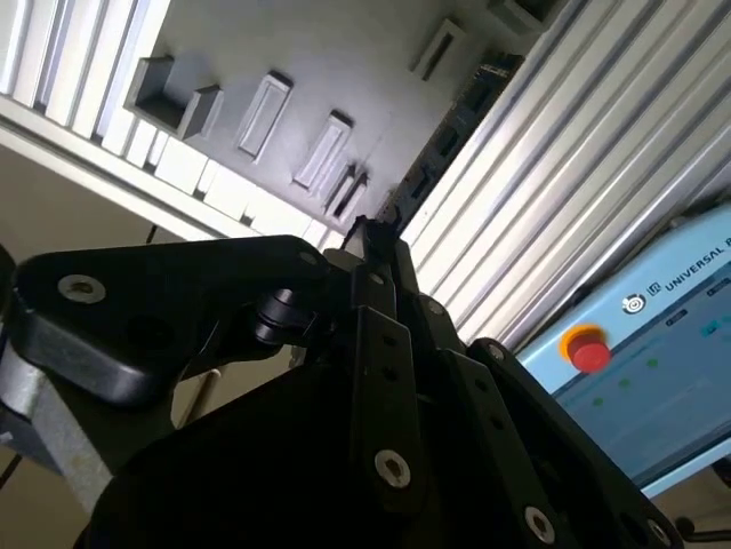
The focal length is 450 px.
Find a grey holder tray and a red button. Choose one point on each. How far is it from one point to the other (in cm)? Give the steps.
Grey holder tray: pixel (332, 69), depth: about 29.4 cm
Red button: pixel (588, 349), depth: about 34.0 cm
Gap in the image plane: about 27.0 cm
Depth gap = 34.0 - 29.4 = 4.6 cm
Straight-line distance = sqrt(gap in the image plane^2 + depth gap^2) = sqrt(27.0^2 + 4.6^2) = 27.4 cm
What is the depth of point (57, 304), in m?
0.066
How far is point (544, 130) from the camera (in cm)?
31.8
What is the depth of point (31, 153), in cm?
32.7
